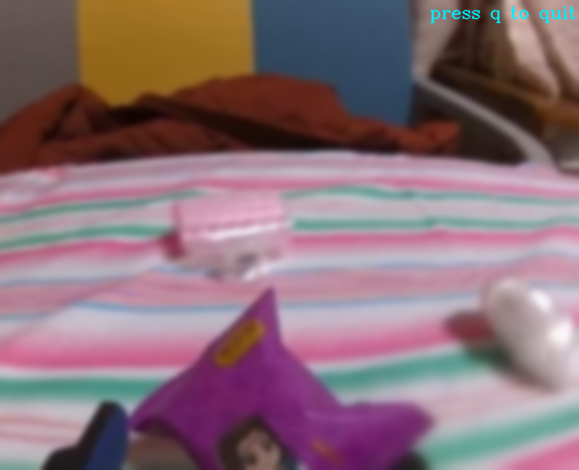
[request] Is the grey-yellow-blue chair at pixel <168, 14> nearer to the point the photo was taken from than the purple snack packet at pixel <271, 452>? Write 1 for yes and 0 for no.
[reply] 0
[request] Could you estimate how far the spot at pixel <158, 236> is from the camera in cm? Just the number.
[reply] 26.2
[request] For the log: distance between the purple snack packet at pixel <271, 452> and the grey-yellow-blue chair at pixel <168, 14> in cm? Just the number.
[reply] 90.1
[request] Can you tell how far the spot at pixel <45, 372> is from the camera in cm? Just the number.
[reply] 15.7
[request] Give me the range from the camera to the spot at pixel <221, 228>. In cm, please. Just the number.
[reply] 22.7
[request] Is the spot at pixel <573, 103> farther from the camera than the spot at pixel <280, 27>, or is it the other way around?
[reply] spot at pixel <573, 103>
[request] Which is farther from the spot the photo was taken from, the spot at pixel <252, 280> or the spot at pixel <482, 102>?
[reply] spot at pixel <482, 102>
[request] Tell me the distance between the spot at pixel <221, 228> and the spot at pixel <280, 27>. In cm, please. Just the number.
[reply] 74.9
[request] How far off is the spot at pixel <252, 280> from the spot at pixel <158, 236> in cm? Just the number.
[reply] 7.6
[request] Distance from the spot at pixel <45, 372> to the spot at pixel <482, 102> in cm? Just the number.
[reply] 107.2
